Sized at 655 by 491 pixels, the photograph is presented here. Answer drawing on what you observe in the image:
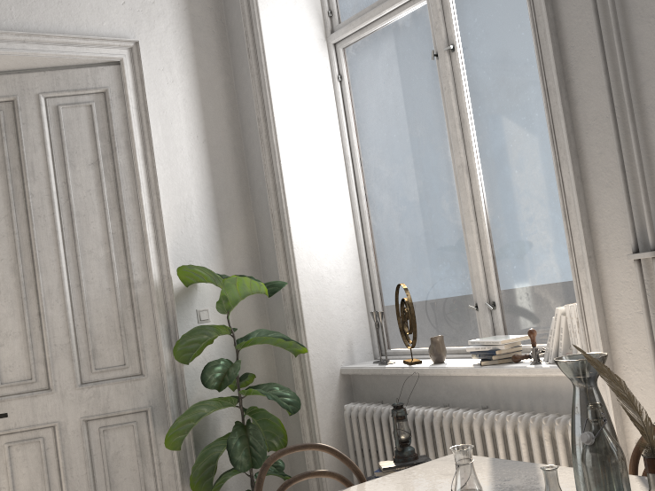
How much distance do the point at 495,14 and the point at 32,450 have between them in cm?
322

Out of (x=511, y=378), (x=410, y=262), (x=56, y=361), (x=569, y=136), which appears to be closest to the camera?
(x=569, y=136)

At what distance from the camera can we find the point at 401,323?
426 cm

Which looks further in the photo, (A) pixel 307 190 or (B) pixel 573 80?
(A) pixel 307 190

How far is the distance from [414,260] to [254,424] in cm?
126

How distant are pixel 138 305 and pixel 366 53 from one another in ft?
6.32

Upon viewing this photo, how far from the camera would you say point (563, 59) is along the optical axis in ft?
9.57

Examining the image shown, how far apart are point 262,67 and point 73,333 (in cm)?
182

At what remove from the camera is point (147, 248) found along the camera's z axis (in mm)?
4270

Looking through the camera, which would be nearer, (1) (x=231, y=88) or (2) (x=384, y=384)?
(2) (x=384, y=384)

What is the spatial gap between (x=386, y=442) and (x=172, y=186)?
6.00 feet

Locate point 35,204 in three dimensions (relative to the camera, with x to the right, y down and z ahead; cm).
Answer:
(-158, -22, 417)

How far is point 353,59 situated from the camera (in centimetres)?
464

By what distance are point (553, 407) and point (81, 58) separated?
9.73 ft

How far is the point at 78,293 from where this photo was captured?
13.8 feet

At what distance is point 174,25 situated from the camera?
4.56 meters

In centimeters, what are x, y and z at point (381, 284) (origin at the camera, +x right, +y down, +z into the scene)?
(31, 23, 461)

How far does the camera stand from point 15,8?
13.2ft

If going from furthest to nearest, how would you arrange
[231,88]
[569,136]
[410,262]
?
[231,88]
[410,262]
[569,136]

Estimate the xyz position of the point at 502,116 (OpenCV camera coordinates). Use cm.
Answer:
(83, -61, 380)

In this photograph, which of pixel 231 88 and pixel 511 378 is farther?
pixel 231 88

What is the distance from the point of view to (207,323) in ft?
14.5

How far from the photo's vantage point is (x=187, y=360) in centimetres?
419
